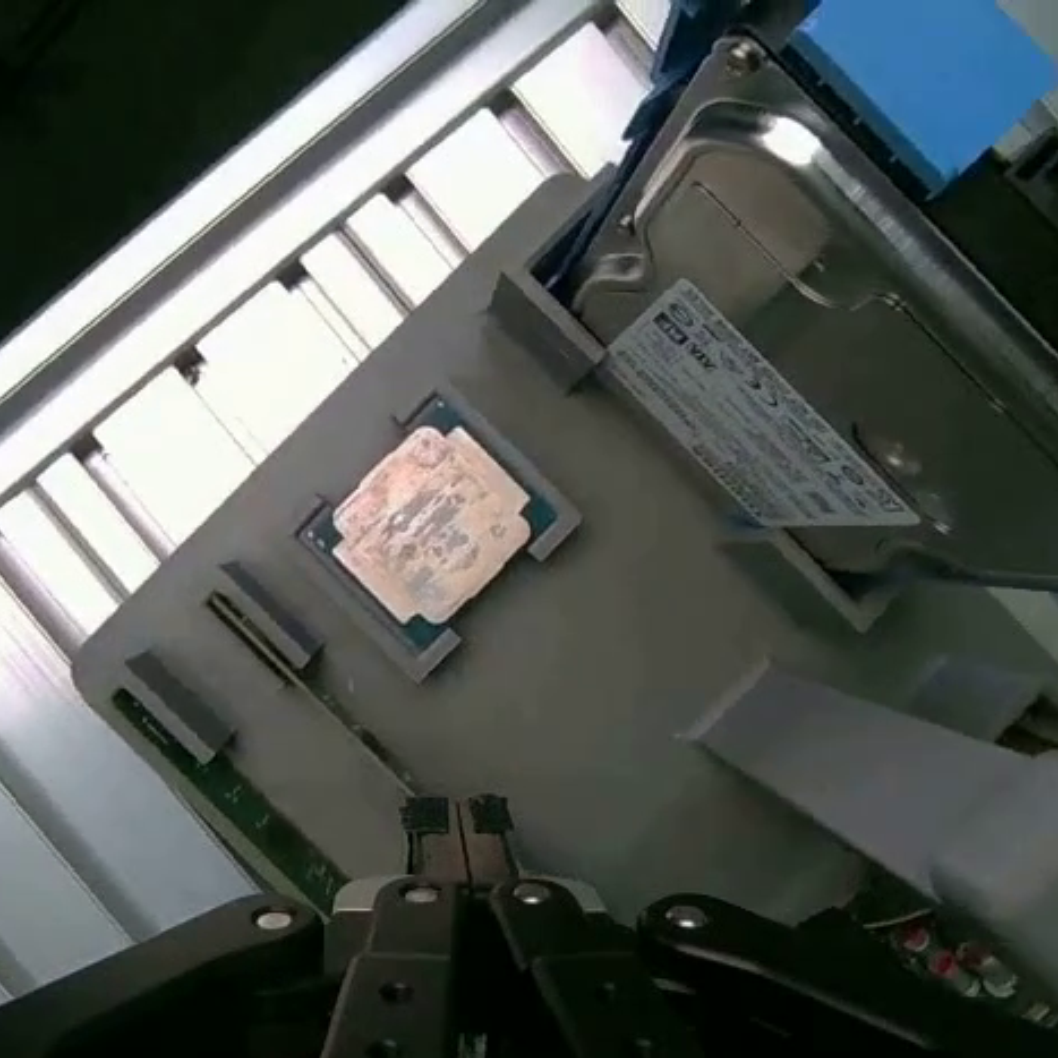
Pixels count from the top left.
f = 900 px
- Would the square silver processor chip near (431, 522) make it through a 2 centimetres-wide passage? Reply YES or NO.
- NO
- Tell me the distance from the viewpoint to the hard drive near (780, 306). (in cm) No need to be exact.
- ~14 centimetres
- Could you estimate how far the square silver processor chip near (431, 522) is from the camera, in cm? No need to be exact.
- ~24 centimetres
